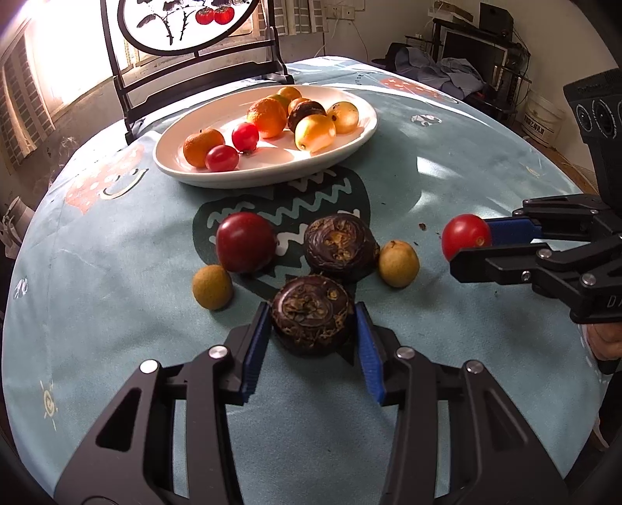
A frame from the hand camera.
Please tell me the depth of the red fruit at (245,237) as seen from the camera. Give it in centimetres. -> 13.2 cm from the camera.
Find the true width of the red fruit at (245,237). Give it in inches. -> It's about 1.4 in across.
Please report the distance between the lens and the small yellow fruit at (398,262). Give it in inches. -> Around 5.0 in.
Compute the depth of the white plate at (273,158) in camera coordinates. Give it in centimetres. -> I'd estimate 22.1 cm.
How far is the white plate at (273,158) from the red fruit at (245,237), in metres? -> Approximately 0.120 m.
